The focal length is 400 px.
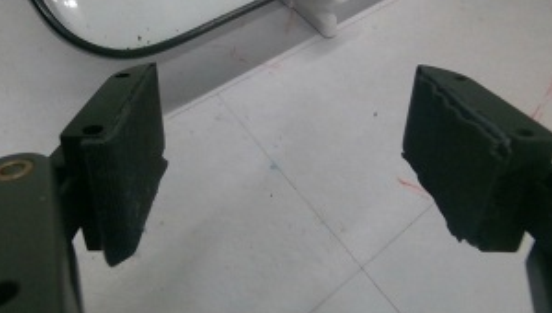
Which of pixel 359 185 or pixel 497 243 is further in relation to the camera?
pixel 359 185

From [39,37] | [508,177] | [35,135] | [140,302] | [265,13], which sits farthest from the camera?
[265,13]

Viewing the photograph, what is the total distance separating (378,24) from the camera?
0.21 meters

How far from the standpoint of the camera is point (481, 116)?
81 mm

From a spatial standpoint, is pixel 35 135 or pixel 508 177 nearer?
pixel 508 177

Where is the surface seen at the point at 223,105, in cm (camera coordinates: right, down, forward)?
(-2.3, -2.2, 17.3)

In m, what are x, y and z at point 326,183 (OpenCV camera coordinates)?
(0.020, 0.010, 0.162)

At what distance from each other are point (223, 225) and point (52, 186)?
8.4 centimetres

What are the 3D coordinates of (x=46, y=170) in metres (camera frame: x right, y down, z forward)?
(-0.043, 0.003, 0.073)

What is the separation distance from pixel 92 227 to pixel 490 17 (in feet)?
0.78

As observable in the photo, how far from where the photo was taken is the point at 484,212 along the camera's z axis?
3.19 inches

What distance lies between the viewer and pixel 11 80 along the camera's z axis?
16.5cm

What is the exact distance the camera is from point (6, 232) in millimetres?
60

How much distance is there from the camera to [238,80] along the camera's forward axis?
0.594 ft

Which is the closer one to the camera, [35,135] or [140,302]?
[140,302]

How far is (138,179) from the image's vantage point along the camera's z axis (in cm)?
8.9

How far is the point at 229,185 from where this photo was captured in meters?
0.16

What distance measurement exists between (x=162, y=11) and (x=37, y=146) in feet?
0.24

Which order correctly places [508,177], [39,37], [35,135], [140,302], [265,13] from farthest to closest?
[265,13] → [39,37] → [35,135] → [140,302] → [508,177]

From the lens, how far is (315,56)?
19.5 cm

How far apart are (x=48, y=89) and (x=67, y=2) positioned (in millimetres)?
52

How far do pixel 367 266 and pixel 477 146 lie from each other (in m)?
0.08
